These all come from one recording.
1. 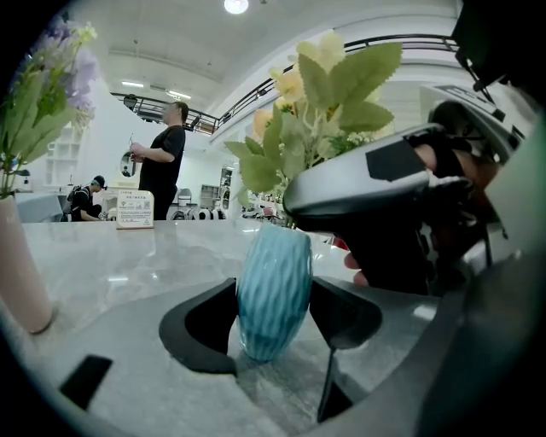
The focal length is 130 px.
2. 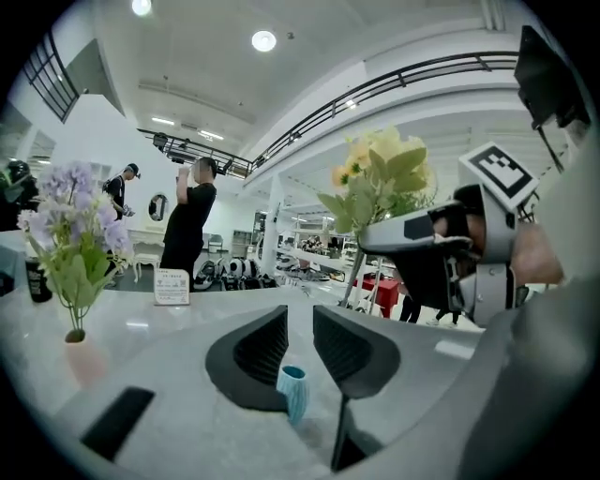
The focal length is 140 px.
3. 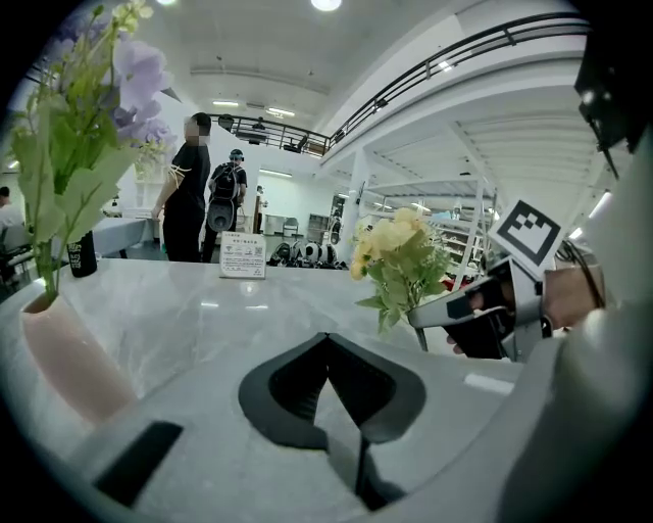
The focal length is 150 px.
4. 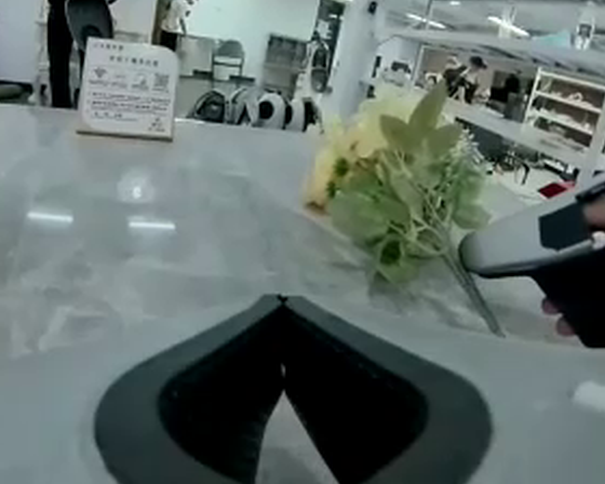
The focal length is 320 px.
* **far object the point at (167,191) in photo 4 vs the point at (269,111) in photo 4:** The point at (269,111) in photo 4
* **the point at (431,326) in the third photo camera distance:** 14.2 centimetres
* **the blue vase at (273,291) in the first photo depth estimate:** 6.5 centimetres
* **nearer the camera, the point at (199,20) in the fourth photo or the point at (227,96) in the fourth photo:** The point at (227,96) in the fourth photo
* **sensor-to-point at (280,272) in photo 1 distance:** 6.6 centimetres
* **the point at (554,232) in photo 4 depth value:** 15.2 centimetres
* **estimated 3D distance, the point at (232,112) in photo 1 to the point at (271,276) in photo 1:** 524.6 centimetres
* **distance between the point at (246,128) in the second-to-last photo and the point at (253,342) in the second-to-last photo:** 584.0 centimetres
